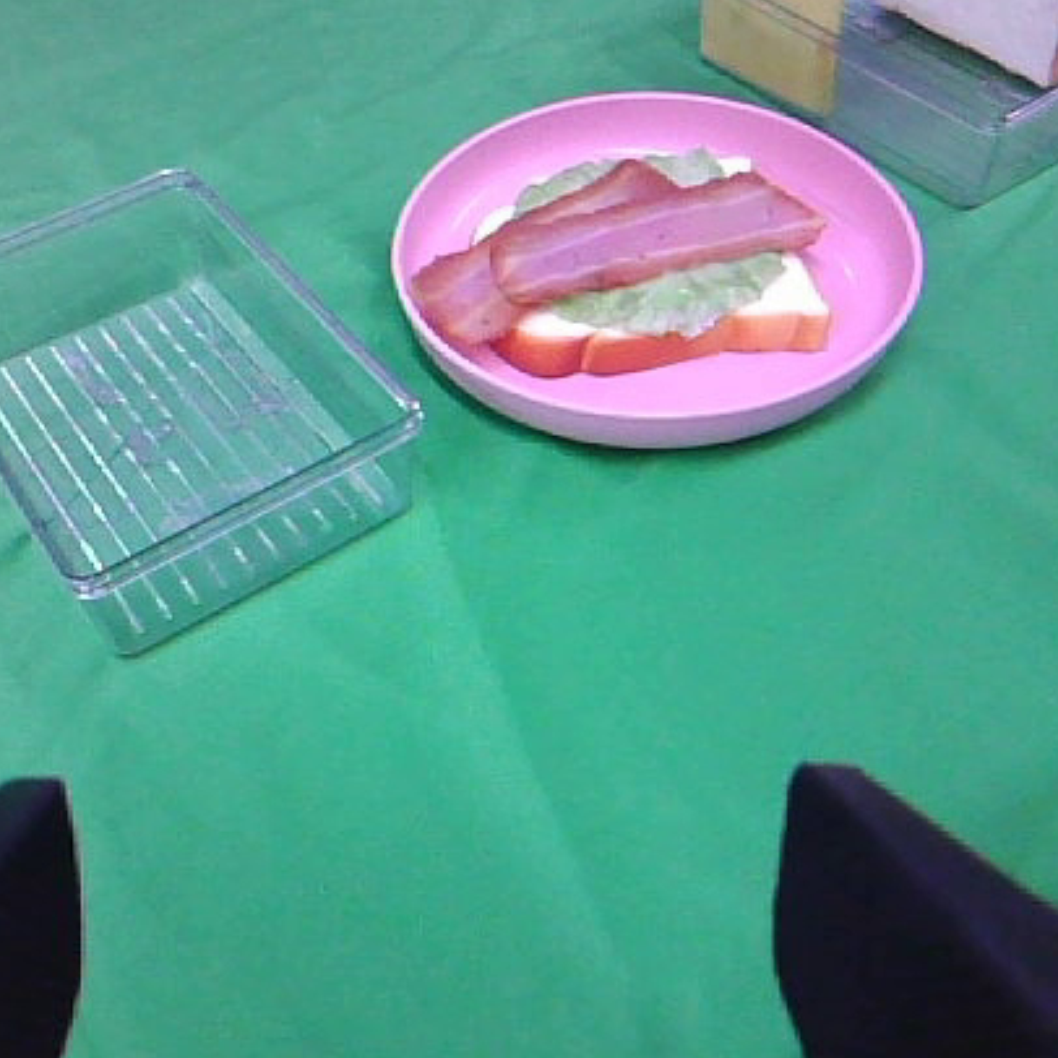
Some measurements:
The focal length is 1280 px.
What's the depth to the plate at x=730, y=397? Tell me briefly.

It's about 0.501m away.

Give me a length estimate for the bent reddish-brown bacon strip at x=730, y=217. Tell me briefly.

I'd put the bent reddish-brown bacon strip at x=730, y=217 at 0.135m.

